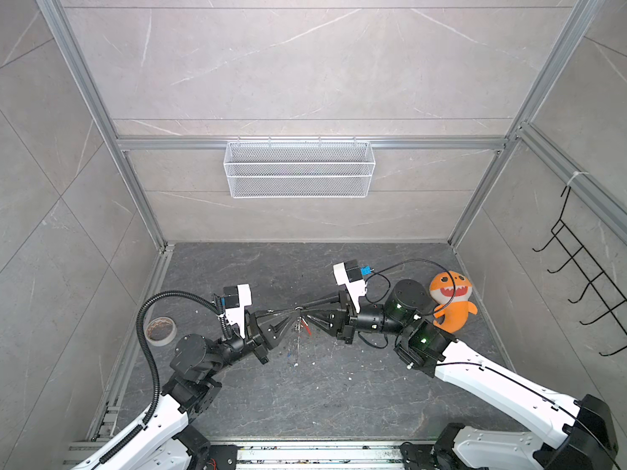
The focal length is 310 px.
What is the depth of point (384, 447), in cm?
78.3
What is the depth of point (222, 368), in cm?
57.4
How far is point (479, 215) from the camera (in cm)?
112.6
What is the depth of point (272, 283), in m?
1.101
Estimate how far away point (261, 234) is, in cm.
124.1
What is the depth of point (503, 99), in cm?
85.5
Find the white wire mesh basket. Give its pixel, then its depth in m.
(270, 176), 0.946 m
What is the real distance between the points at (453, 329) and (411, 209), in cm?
45.4
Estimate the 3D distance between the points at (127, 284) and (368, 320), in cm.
83.5
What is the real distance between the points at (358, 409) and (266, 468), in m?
0.278
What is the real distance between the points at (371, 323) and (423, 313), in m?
0.102
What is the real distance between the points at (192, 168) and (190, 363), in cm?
72.8
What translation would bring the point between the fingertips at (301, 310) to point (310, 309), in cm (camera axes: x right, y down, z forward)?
1.8, -0.4, -1.8
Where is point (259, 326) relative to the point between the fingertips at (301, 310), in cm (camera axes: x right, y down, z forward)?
-7.5, 2.3, -4.5
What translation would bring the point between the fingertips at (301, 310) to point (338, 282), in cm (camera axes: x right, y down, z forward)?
6.6, -5.5, -4.8
